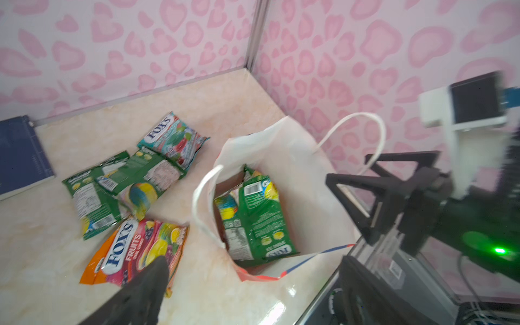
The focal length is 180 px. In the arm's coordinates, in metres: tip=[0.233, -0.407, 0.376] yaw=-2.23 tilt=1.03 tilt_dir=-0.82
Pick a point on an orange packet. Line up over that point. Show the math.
Orange packet: at (134, 251)
Where the gripper would land: (207, 277)
Error right in the image: about -0.144 m
Error up in the image: about 0.041 m
Image right, in the arm's axes = (cos(yaw), sin(yaw)) = (cos(-2.23), sin(-2.23)) = (-0.612, -0.790)
Image up, in the arm's axes = (-sin(yaw), cos(yaw)) = (0.790, -0.612)
Move = error right * image right + error up * image up = -0.144 * (-0.612, -0.790) + 0.041 * (0.790, -0.612) = (0.121, 0.089) m
Target = tip + move = (0.233, -0.407) + (0.121, 0.089) = (0.354, -0.318) m
Distance to move = sqrt(0.121^2 + 0.089^2) = 0.150 m
Already lined up (within 0.02 m)? 0.150 >= 0.02, so no
